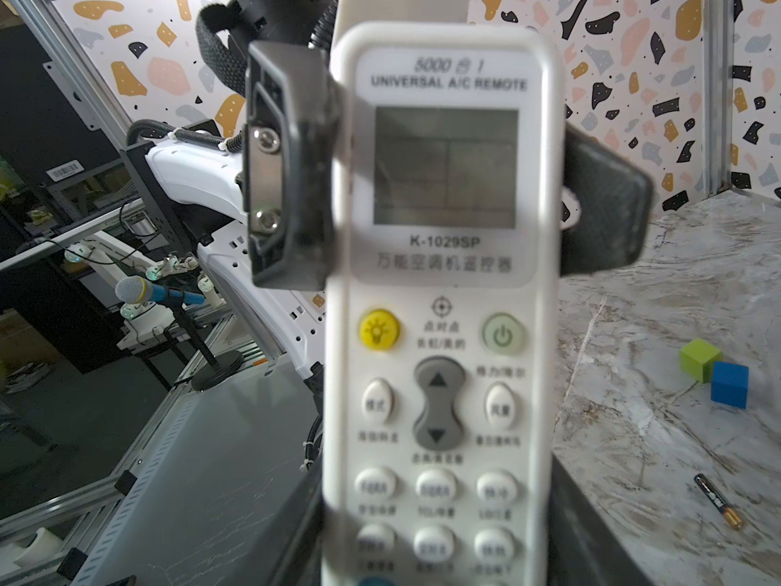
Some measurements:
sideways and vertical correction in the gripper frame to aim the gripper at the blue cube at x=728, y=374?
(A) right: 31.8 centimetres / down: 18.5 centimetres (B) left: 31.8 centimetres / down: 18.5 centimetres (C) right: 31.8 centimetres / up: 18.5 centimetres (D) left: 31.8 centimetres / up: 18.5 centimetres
(A)
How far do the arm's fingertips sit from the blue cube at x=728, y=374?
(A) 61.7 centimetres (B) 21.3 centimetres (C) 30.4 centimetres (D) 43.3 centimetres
(D)
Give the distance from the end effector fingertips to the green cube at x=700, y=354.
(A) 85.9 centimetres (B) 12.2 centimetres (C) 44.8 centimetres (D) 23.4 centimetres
(C)
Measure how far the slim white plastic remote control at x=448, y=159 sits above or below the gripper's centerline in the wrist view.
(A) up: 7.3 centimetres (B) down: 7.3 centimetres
(A)
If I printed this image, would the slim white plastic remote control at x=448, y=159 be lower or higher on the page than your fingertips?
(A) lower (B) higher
(B)
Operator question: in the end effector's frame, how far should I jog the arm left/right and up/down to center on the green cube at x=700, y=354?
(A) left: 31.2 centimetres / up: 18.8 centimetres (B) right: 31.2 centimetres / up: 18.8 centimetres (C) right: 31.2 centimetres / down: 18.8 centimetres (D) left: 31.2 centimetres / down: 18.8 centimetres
(C)
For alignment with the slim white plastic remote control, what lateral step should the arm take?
right: 0.4 centimetres
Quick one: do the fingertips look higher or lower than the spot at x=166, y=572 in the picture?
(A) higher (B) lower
(A)
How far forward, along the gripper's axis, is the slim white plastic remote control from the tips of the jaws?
1.0 centimetres
